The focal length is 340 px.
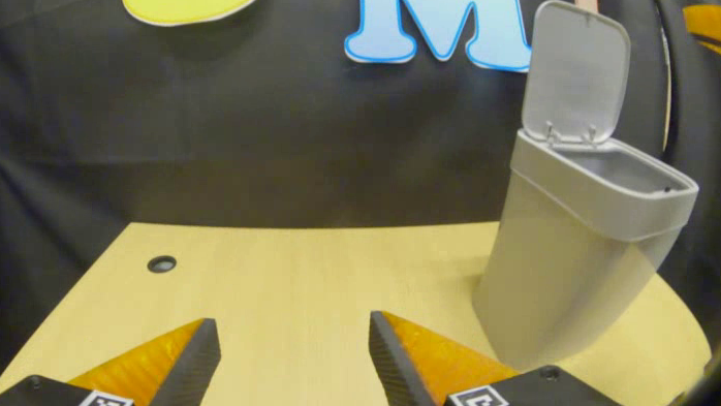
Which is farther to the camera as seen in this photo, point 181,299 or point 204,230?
point 204,230

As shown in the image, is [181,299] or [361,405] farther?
[181,299]

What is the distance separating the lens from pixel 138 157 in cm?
56.5

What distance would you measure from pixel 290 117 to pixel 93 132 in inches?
17.56

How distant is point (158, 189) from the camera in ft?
1.97

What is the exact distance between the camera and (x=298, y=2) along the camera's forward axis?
487mm

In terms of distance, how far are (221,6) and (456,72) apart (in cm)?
45.1

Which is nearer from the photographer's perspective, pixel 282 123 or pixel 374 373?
pixel 374 373

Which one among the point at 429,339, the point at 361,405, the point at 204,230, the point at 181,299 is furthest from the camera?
the point at 204,230

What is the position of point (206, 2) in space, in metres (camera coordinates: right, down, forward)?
(-0.256, -0.406, 0.437)

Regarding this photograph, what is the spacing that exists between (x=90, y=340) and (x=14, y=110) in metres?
0.70

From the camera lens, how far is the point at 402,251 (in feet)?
2.04

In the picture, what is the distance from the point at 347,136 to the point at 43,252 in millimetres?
946

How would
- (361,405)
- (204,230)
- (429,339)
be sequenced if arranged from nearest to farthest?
(429,339), (361,405), (204,230)

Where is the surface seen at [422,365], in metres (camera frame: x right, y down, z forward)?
(0.025, 0.066, 0.105)

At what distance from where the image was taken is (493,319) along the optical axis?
418 millimetres

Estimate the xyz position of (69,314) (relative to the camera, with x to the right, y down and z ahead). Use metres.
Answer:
(-0.433, 0.218, 0.339)

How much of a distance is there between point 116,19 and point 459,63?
0.70 m

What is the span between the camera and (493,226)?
2.358 ft

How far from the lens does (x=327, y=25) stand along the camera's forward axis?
0.51m

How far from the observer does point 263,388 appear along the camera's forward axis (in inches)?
12.84

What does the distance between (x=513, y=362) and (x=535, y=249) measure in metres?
0.17

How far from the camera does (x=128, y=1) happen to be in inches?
15.90
